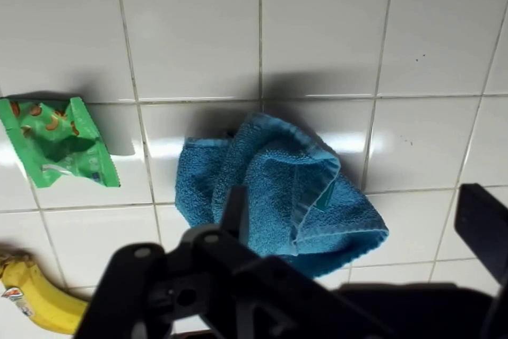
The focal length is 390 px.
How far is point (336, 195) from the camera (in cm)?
36.5
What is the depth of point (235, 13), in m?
0.325
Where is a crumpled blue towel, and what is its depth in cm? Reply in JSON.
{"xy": [278, 185], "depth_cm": 32.0}
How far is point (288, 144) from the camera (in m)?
0.315
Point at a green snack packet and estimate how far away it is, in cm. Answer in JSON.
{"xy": [58, 142], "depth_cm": 34.1}
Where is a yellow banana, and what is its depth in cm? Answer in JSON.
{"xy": [39, 298], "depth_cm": 41.1}
